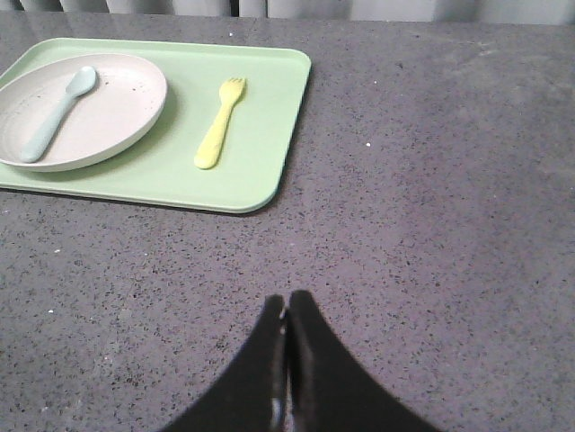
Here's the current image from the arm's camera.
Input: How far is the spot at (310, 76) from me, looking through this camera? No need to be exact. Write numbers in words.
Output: Fifty-three centimetres
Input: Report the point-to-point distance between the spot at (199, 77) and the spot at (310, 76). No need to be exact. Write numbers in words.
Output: Fourteen centimetres
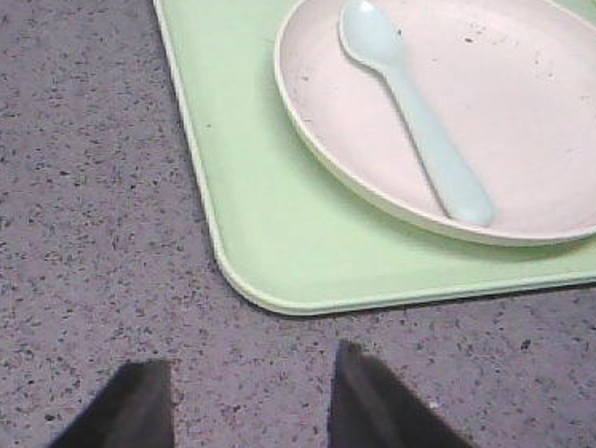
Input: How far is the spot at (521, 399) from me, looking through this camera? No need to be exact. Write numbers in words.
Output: Thirty-two centimetres
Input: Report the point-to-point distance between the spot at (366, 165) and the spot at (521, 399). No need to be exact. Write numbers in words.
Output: Thirteen centimetres
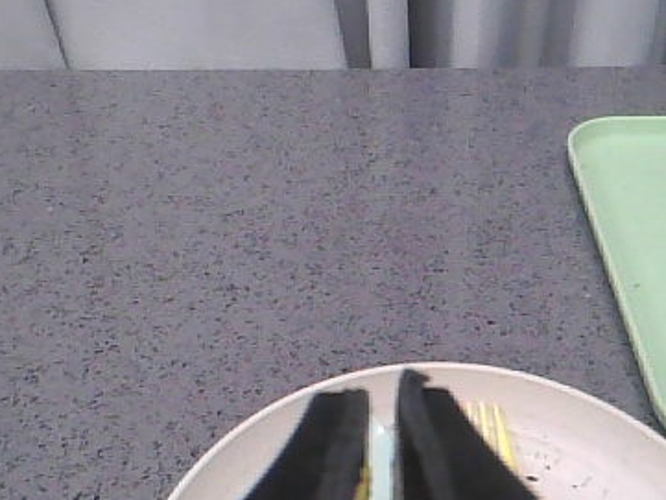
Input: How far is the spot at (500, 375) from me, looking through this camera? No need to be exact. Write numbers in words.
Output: Thirty-five centimetres
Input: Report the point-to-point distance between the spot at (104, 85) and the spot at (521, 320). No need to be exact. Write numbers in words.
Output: Thirty-five centimetres
